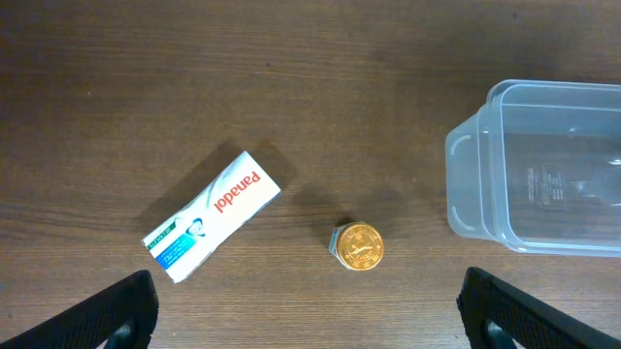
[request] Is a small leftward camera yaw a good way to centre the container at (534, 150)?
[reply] No
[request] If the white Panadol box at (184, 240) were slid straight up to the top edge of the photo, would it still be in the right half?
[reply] No
